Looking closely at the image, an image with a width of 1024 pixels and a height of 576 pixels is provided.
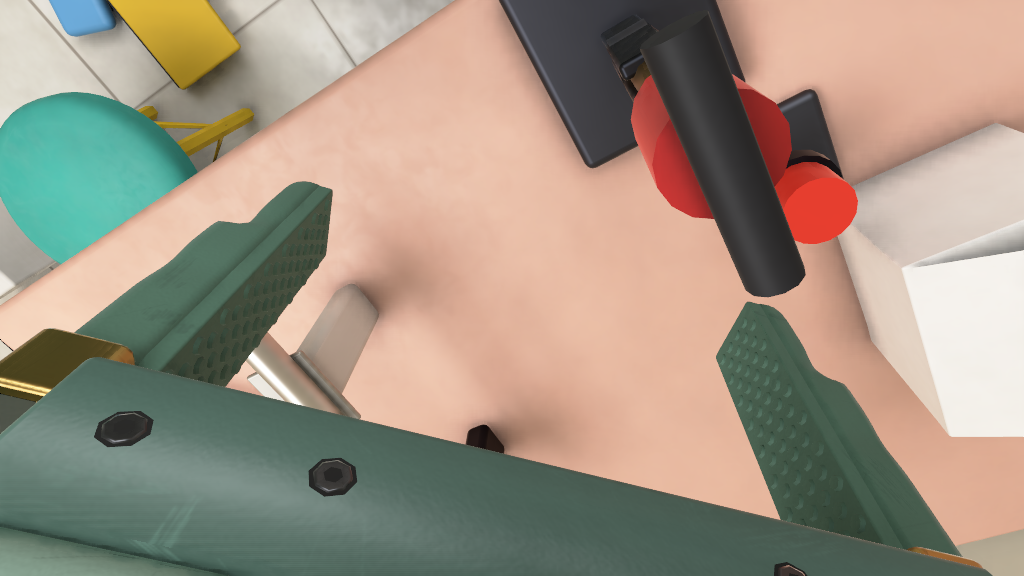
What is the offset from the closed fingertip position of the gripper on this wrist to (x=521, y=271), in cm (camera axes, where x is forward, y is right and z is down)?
(41.8, 0.3, -1.4)

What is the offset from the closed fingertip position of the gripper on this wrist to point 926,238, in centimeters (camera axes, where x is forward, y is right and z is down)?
(25.5, 29.0, -3.3)

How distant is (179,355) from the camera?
0.278 ft

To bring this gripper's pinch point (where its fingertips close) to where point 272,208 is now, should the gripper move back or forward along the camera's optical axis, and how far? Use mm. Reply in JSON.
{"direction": "back", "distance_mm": 26}

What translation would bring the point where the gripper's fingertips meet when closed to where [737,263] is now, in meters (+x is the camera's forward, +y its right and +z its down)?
(0.037, 0.069, -0.005)

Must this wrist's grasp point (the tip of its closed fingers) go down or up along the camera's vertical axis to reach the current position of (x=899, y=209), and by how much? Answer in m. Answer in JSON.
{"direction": "up", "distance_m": 0.059}

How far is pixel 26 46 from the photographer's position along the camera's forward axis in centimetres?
142.5

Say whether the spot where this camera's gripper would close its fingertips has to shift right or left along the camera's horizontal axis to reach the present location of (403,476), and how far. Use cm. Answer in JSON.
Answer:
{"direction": "left", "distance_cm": 1.8}

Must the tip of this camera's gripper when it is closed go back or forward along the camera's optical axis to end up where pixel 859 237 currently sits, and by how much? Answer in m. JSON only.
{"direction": "forward", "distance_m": 0.307}

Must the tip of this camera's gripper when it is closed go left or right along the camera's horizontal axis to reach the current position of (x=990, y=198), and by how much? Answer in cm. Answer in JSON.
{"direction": "right", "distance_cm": 33.4}

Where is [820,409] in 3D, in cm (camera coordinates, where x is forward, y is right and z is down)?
(11.6, 6.3, 2.5)

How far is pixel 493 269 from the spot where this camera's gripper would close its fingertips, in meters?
0.420

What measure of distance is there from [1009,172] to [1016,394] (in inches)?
6.43

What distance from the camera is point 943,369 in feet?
1.418

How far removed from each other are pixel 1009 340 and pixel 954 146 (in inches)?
6.83

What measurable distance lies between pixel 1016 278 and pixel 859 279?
0.151m

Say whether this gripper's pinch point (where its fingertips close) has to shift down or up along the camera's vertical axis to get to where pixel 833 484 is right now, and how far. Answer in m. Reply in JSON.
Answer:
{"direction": "down", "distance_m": 0.038}

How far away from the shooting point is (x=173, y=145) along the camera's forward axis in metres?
1.096

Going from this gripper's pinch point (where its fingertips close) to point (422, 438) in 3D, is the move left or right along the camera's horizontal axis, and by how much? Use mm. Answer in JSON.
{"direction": "left", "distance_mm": 17}

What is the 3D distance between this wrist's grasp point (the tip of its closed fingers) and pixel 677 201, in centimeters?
7.0
